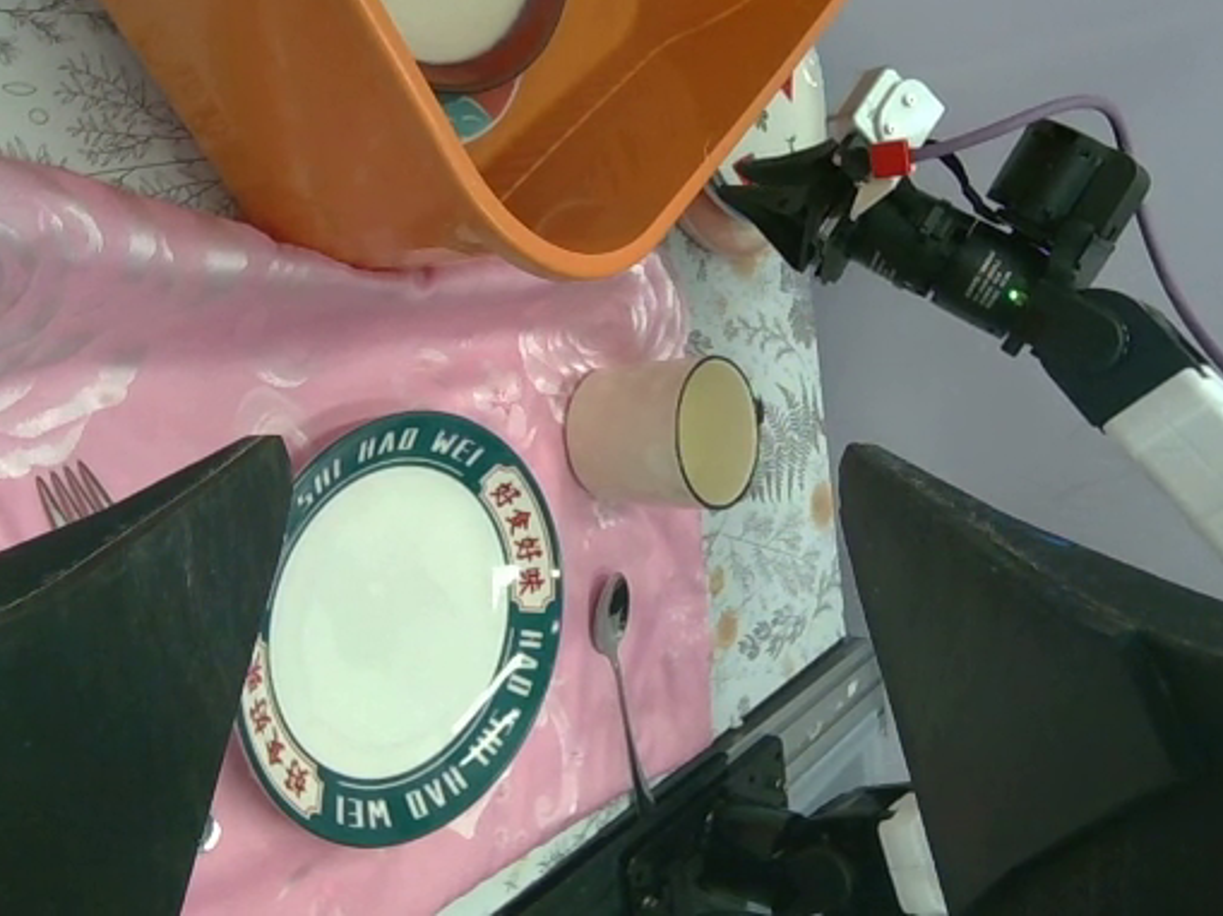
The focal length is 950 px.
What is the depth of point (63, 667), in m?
0.09
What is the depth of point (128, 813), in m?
0.10
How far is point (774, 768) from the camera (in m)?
0.72
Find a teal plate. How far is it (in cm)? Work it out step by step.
Pixel: (404, 657)
Edges: (357, 845), (463, 420)
Size in the image = √((463 − 357)² + (845 − 420)²) = 438 px
True size ≈ 19.9 cm
Distance from the camera = focal length × true size / size in the image = 950 × 19.9 / 438 = 43.2 cm
